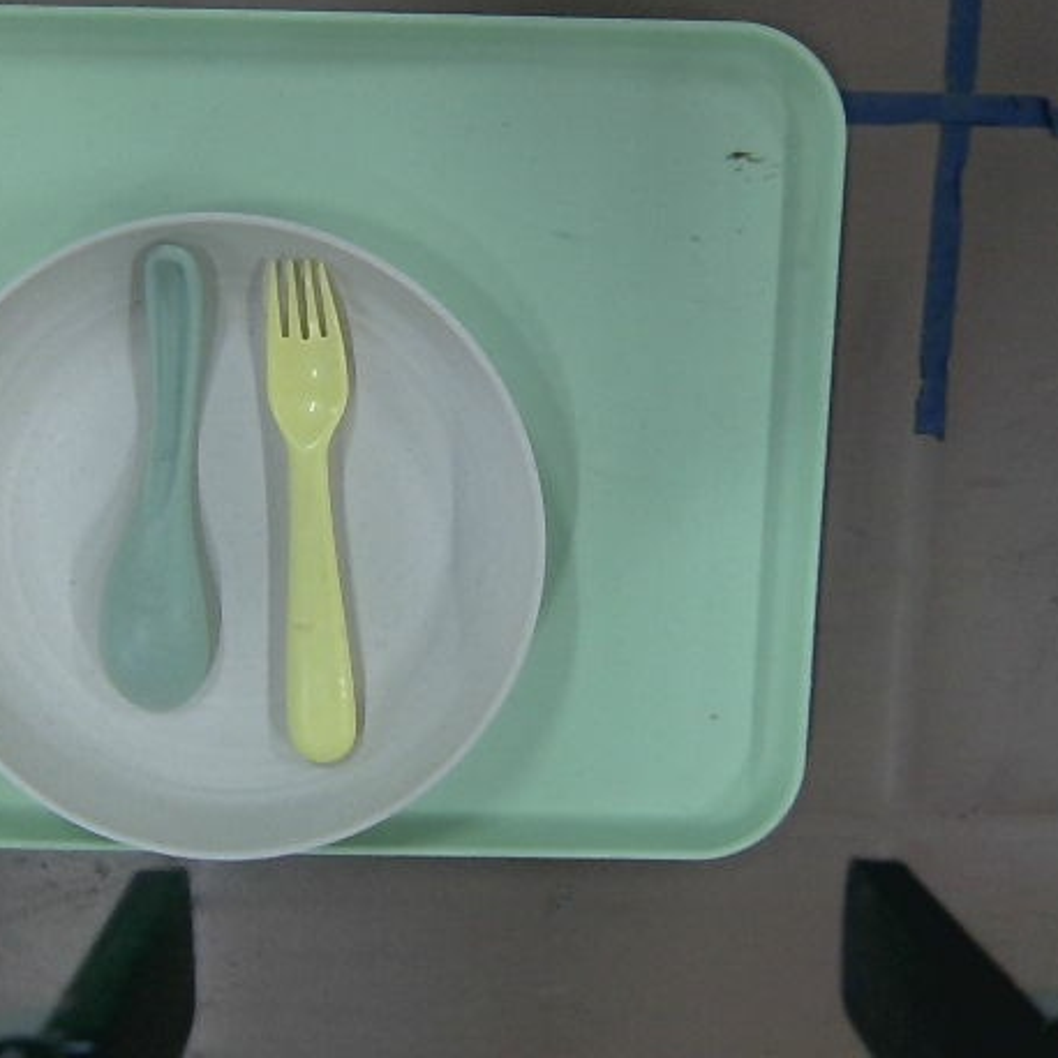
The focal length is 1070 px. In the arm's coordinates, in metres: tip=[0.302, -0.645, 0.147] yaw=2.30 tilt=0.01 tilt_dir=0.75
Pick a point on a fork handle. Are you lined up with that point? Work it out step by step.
Fork handle: pixel (317, 666)
Where the gripper would land: (476, 656)
Offset right in the picture ≈ -0.045 m
Offset up in the picture ≈ 0.000 m
Picture right, in the arm's axes = (cos(yaw), sin(yaw)) = (cos(2.30), sin(2.30)) = (-0.666, 0.746)
Picture up, in the arm's axes = (-sin(yaw), cos(yaw)) = (-0.746, -0.666)
Move = offset right × picture right + offset up × picture up = -0.045 × (-0.666, 0.746) + 0.000 × (-0.746, -0.666) = (0.030, -0.034) m
New position = tip + move = (0.302, -0.645) + (0.030, -0.034) = (0.332, -0.679) m
Distance to move = √(0.030² + (-0.034)²) = 0.045 m
Lined up (within 0.02 m)? 0.045 ≥ 0.02, so no
